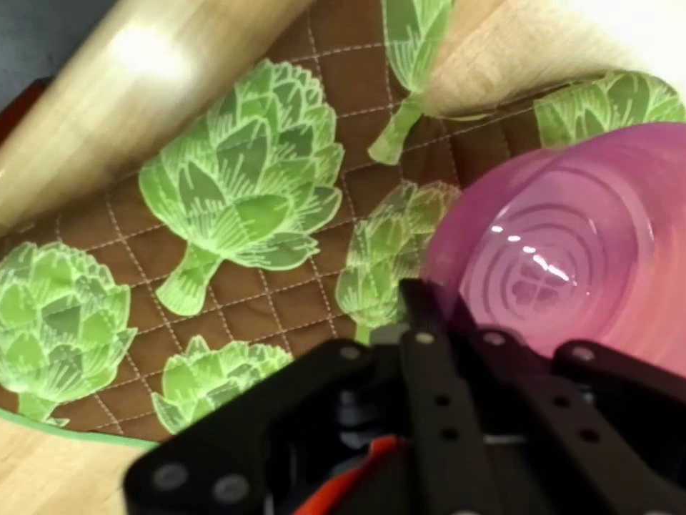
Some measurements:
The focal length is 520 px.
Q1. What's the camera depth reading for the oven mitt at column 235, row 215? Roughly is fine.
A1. About 0.20 m

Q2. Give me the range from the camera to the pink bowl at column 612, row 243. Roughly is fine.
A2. About 0.19 m

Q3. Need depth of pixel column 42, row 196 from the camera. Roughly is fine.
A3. About 0.21 m

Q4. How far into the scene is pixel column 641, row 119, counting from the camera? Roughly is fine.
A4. About 0.20 m

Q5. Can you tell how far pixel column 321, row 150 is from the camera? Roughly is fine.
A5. About 0.19 m

